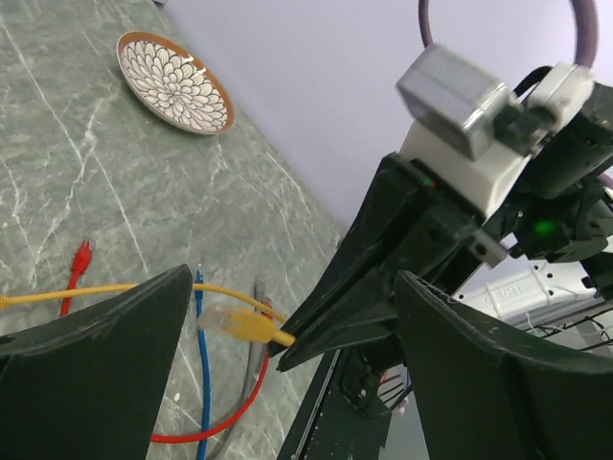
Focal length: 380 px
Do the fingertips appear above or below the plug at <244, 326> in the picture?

above

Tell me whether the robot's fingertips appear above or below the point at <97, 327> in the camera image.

above

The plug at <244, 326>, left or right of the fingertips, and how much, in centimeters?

left: 2.1

